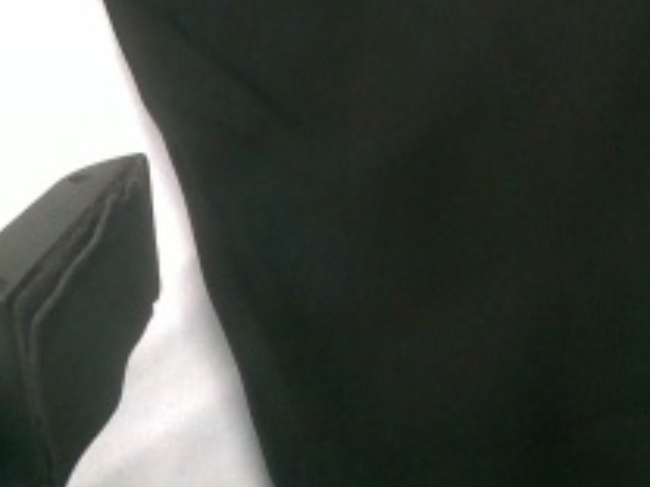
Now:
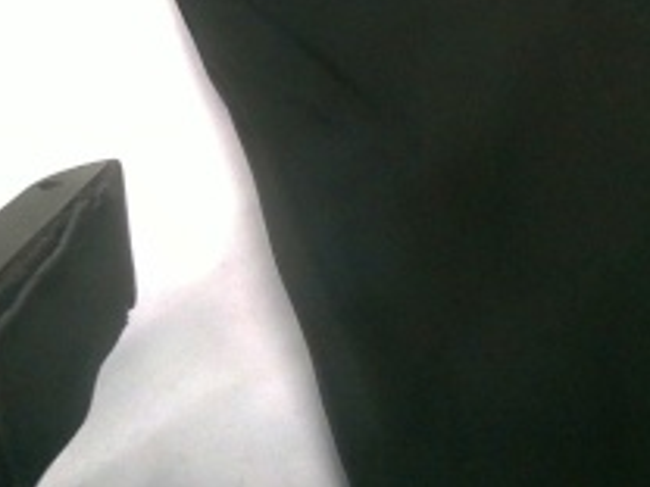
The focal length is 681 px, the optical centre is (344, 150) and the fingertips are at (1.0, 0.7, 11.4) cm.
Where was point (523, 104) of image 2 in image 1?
[448, 127]
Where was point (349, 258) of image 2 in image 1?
[277, 276]
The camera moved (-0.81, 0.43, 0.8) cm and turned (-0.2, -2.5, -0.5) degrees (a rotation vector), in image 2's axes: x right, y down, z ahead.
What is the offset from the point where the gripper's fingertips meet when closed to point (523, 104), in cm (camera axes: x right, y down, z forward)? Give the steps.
In image 1: (448, 127)
Lens distortion: small
Without the rotation = (448, 127) rotated by (0.2, 2.5, 0.5) degrees = (479, 125)
Disparity in x = 479 - 523 = -44 px
Pixels from centre = 479 - 344 = 135 px
Depth = (focal length * move right - pixels from centre * move ahead) / disparity = (681 * (-0.81) - 135 * 0.8) / (-44) = (-551.61 - 108) / (-44) = -659.61 / (-44) = 15.0 cm
Right of the camera = (x - centre x) * depth / focal length = (523 - 344) * 15.0 / 681 = 3.9 cm
Down from the camera = (y - centre y) * depth / focal length = (104 - 150) * 15.0 / 681 = -1.0 cm
Offset = (right, down, depth) - fingertips = (3.9, -1.0, 15.0) - (1.0, 0.7, 11.4) = (2.9, -1.7, 3.6) cm
Would the fingertips close on that exact spot? no
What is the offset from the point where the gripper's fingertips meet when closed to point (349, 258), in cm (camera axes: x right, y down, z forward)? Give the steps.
In image 1: (277, 276)
Lens distortion: small
Without the rotation = (277, 276) rotated by (0.2, 2.5, 0.5) degrees = (306, 273)
Disparity in x = 306 - 349 = -43 px
Pixels from centre = 306 - 344 = -38 px
Depth = (focal length * move right - pixels from centre * move ahead) / disparity = (681 * (-0.81) - (-38) * 0.8) / (-43) = (-551.61 - (-30.4)) / (-43) = -521.21 / (-43) = 12.1 cm
Right of the camera = (x - centre x) * depth / focal length = (349 - 344) * 12.1 / 681 = 0.1 cm
Down from the camera = (y - centre y) * depth / focal length = (258 - 150) * 12.1 / 681 = 1.9 cm
Offset = (right, down, depth) - fingertips = (0.1, 1.9, 12.1) - (1.0, 0.7, 11.4) = (-0.9, 1.2, 0.7) cm
Would the fingertips close on that exact spot? maybe
